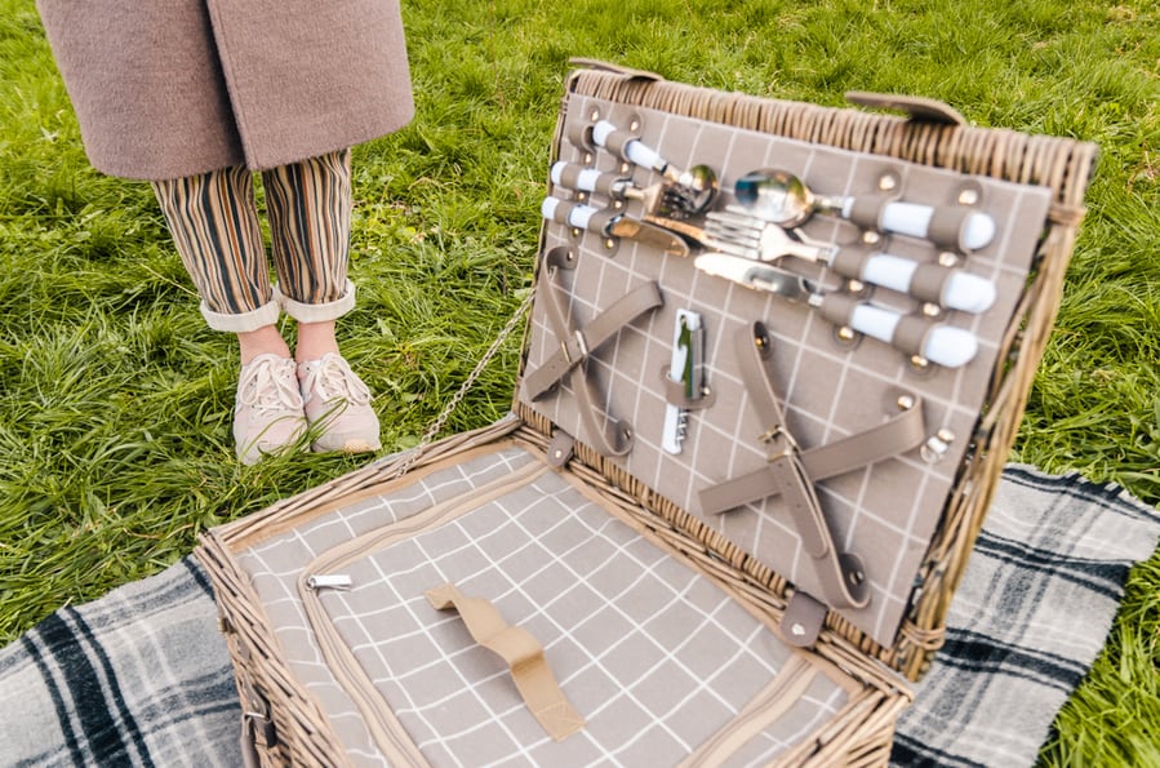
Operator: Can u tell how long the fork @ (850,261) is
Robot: Tip to tip, the fork @ (850,261) measures about 19.1 centimetres.
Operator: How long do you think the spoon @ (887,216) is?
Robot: The actual length of the spoon @ (887,216) is close to 17.0 centimetres.
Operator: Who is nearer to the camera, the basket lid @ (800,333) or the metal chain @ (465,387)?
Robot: Between the basket lid @ (800,333) and the metal chain @ (465,387), the one more in the foreground is the basket lid.
